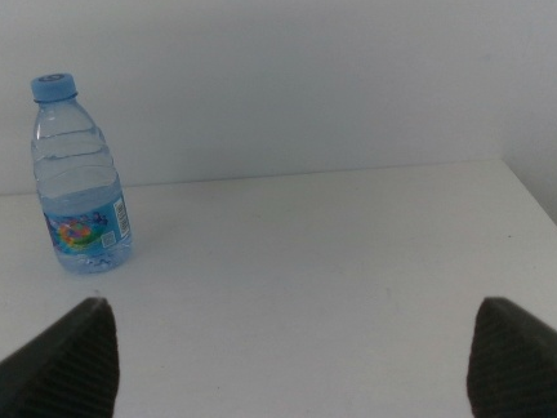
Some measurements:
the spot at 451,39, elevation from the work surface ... 6 inches
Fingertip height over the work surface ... 7 inches
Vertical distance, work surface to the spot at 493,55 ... 5 inches
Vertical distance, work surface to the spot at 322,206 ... 0 inches
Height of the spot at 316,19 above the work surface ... 7 inches
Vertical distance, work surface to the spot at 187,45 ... 6 inches
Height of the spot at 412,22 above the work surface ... 6 inches
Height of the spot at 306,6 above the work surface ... 7 inches
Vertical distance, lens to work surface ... 10 inches
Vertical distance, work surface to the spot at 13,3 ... 8 inches
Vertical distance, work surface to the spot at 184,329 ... 0 inches
